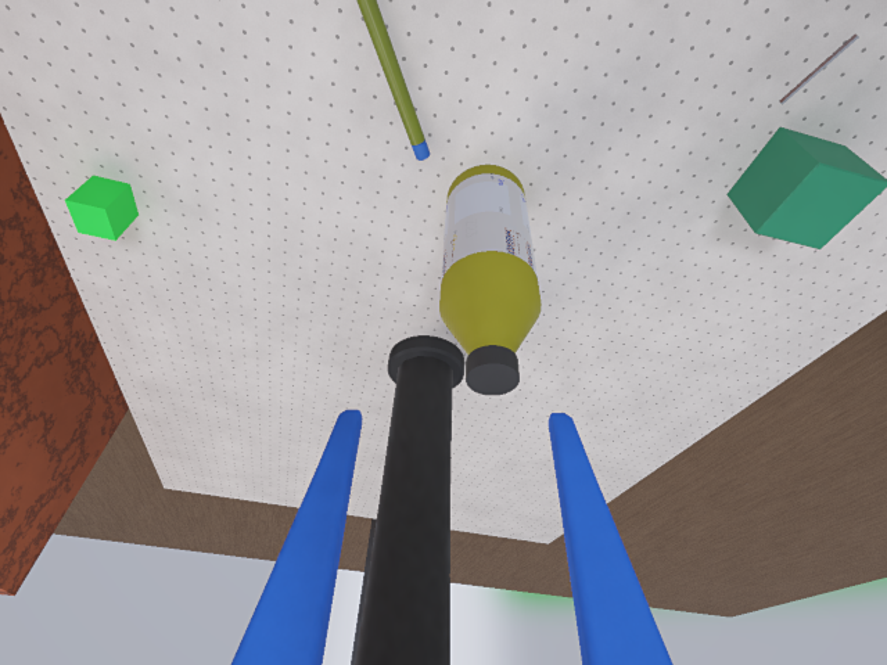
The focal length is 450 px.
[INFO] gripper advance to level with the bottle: 13.1 cm
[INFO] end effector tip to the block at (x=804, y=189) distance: 31.1 cm
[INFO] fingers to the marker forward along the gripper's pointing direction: 25.4 cm
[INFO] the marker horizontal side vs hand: left
